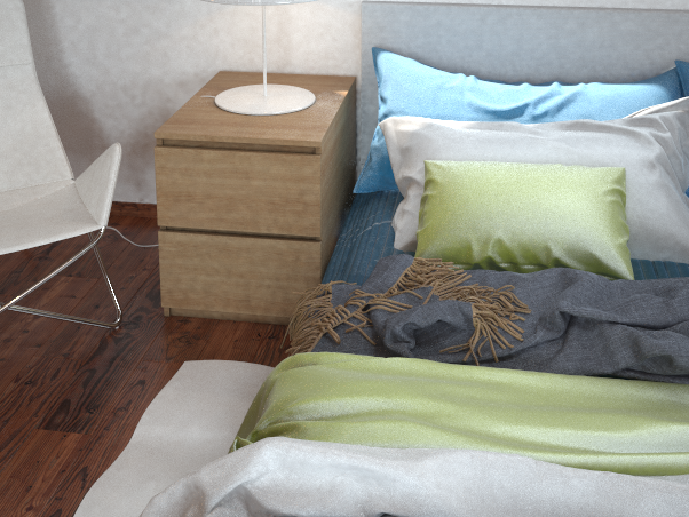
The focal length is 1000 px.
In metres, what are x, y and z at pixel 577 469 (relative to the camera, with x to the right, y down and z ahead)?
(0.33, 0.29, 1.55)

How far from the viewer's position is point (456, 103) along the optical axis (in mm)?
2663

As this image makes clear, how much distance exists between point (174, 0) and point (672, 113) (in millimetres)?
1495

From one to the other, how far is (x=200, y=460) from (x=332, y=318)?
417 millimetres

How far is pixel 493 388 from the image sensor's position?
5.70 feet

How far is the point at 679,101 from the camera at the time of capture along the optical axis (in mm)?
2492

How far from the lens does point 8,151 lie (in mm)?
2760

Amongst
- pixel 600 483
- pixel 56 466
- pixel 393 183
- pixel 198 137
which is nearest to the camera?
pixel 600 483

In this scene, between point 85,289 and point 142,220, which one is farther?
point 142,220

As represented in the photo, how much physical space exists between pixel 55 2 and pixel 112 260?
828 millimetres

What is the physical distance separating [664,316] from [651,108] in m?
0.85

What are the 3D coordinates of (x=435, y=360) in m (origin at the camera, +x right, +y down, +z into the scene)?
(0.16, 0.18, 1.89)

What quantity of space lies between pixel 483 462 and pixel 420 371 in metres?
0.27

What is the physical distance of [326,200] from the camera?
8.50 ft

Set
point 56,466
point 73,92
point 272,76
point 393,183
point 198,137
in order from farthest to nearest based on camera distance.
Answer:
point 73,92, point 272,76, point 393,183, point 198,137, point 56,466

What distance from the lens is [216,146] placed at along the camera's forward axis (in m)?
2.51

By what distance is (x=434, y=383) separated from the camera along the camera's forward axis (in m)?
1.72

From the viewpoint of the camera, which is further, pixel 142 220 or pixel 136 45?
pixel 142 220

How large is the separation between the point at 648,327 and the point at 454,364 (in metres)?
0.37

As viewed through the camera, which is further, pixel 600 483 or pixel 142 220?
pixel 142 220

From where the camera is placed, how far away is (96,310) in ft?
9.04

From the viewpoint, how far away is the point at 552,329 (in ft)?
6.17

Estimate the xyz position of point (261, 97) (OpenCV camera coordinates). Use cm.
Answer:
(-23, -44, 272)
